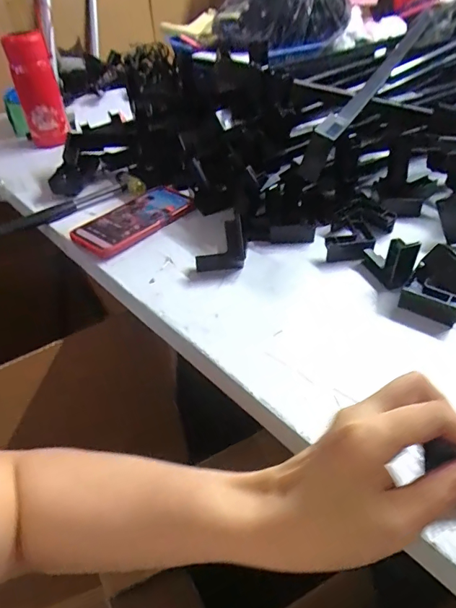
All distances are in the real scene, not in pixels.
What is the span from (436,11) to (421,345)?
95.5cm

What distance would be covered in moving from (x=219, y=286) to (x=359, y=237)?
0.564ft

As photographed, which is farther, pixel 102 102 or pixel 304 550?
pixel 102 102

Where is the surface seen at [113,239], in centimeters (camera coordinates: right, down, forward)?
(-14.3, -8.1, 54.3)

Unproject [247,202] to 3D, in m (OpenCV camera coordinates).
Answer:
(0.025, -0.134, 0.572)

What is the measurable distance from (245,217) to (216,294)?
0.154 m

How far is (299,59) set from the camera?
86.5 centimetres

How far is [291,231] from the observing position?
54.2cm

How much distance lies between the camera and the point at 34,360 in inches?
20.48

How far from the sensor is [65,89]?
1.091m

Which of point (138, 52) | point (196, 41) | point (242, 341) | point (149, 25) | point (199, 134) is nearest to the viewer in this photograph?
point (242, 341)

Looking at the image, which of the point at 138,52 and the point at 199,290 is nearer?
the point at 199,290

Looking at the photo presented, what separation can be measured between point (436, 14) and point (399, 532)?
1.149 meters

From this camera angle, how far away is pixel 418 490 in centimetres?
21.6

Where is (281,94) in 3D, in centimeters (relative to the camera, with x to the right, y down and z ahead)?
(6.6, -26.1, 54.3)

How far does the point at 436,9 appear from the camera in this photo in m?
0.991

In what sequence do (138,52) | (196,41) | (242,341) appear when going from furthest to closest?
(138,52)
(196,41)
(242,341)

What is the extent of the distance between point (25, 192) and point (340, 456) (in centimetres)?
63.6

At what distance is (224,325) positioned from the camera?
1.425ft

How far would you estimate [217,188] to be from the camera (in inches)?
23.19

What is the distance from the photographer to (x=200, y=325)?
433mm

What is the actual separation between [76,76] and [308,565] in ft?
3.743

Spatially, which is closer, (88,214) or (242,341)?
(242,341)
